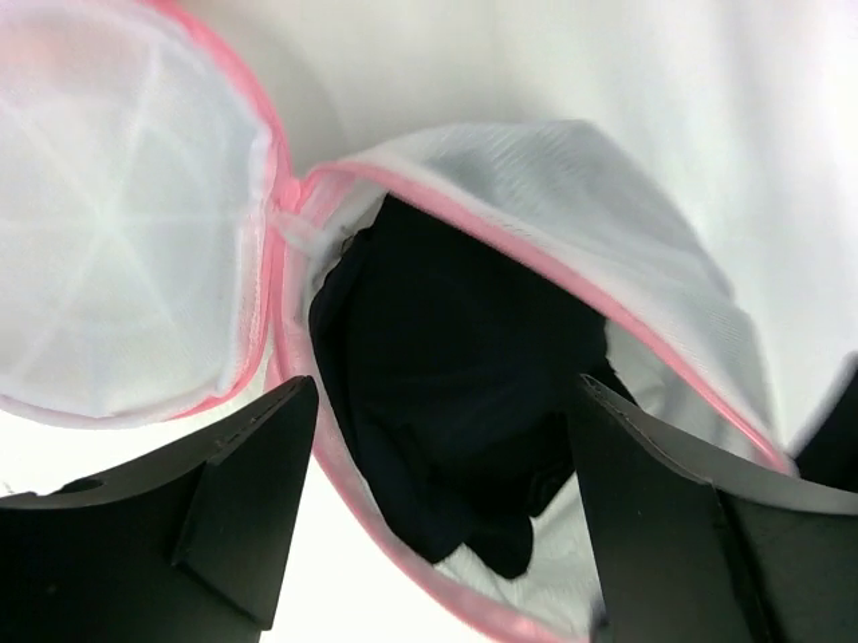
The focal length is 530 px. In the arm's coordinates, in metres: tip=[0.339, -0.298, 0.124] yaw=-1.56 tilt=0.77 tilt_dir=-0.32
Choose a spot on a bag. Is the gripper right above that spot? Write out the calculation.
Bag: at (148, 281)
Where the gripper would land: (393, 348)
Offset right in the image ≈ -0.097 m
Offset up in the image ≈ 0.026 m
Image right, in the arm's axes = (cos(yaw), sin(yaw)) = (cos(-1.56), sin(-1.56)) = (0.011, -1.000)
Image up, in the arm's axes = (-sin(yaw), cos(yaw)) = (1.000, 0.011)
Move = offset right · image right + offset up · image up = -0.097 · (0.011, -1.000) + 0.026 · (1.000, 0.011) = (0.025, 0.097) m
New position = tip + move = (0.339, -0.298) + (0.025, 0.097) = (0.364, -0.201) m
Distance to move = √(0.025² + 0.097²) = 0.100 m
Lined up (within 0.02 m)? 0.100 ≥ 0.02, so no
